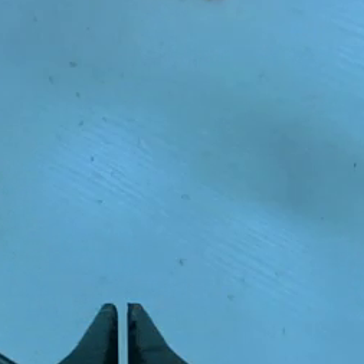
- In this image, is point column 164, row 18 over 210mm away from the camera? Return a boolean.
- true
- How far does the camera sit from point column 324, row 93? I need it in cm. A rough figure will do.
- about 28cm
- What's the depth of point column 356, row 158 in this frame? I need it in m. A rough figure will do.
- about 0.28m
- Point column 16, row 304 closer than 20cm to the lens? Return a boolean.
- false
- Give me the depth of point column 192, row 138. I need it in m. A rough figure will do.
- about 0.30m
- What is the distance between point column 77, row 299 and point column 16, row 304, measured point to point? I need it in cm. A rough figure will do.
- about 4cm
